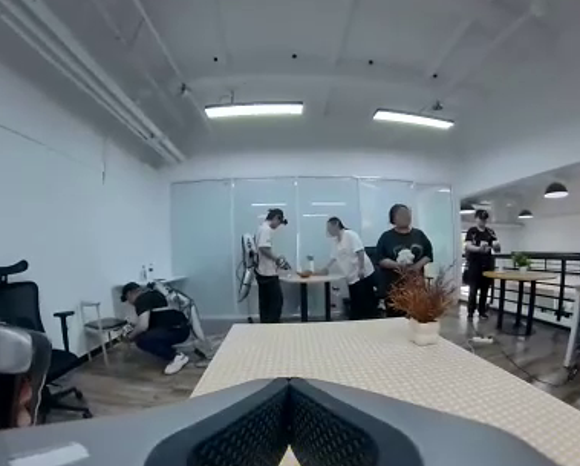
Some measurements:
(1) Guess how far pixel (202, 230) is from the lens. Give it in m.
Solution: Approximately 3.57 m.
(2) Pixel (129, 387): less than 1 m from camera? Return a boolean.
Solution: False
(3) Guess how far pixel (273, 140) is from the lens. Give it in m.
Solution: Looks like 3.77 m.
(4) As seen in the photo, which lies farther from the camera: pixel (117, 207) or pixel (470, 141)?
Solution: Pixel (470, 141) is more distant.
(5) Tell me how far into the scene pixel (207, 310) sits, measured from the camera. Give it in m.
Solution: It's about 3.44 m away.
